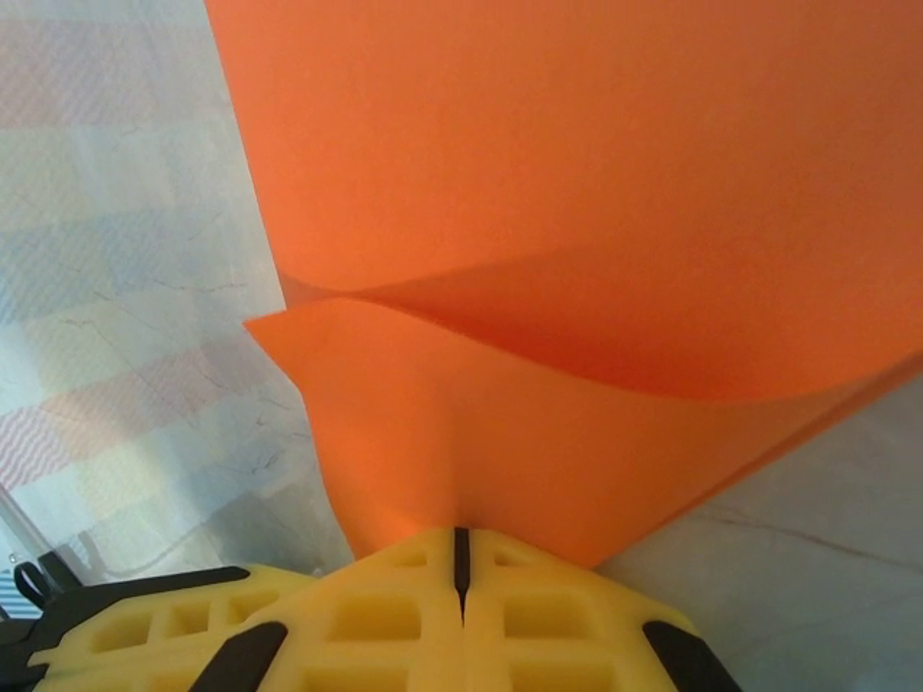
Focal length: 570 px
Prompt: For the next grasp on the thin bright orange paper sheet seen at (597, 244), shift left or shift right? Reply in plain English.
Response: To reach the thin bright orange paper sheet, the hand has to go right.

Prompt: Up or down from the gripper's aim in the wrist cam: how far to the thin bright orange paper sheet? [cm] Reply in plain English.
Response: From the hand camera's perspective, the thin bright orange paper sheet is offset from the gripper centerline by 5.5 cm up.

